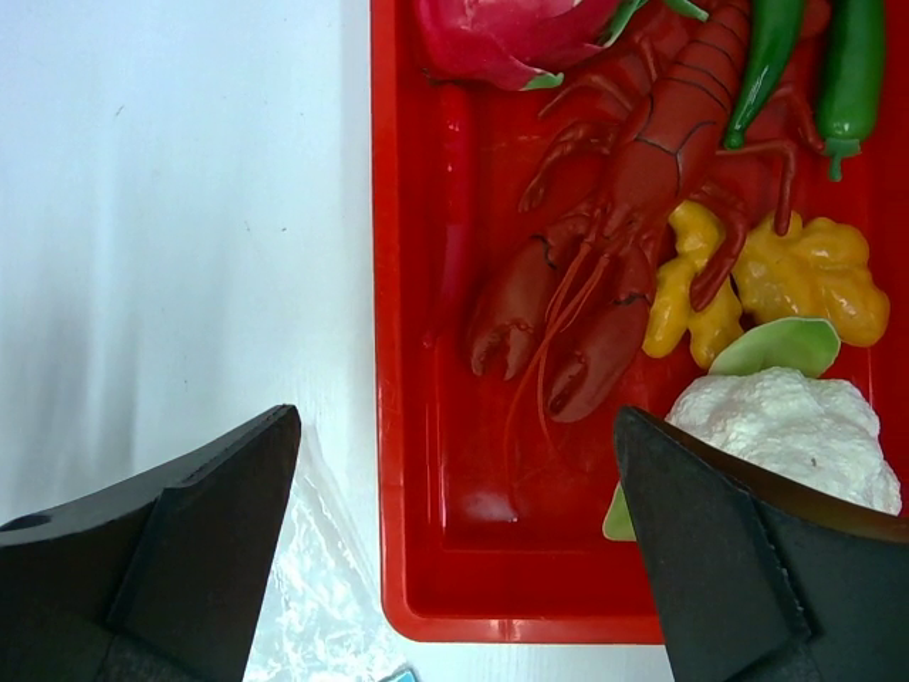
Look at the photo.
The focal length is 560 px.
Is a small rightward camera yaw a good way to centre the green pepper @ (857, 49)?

Yes.

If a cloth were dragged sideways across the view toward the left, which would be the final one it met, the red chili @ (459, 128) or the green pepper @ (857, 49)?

The red chili.

